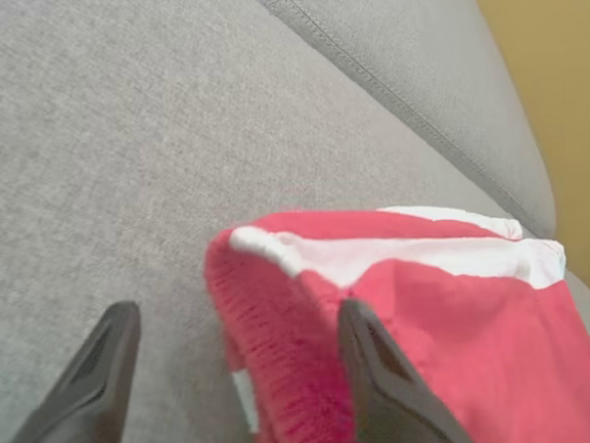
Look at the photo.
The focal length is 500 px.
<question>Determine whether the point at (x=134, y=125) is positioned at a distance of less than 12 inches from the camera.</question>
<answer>Yes.</answer>
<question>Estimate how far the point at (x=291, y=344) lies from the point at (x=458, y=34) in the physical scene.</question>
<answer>28.9 inches.</answer>
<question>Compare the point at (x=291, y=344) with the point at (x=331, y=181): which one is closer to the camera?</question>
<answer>The point at (x=291, y=344).</answer>
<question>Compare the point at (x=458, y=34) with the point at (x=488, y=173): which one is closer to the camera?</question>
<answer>The point at (x=488, y=173).</answer>
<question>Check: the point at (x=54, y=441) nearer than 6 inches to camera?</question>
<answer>Yes.</answer>
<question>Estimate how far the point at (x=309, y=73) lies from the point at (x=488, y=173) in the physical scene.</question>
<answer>15.4 inches.</answer>
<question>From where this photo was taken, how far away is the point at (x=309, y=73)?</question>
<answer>12.2 inches.</answer>
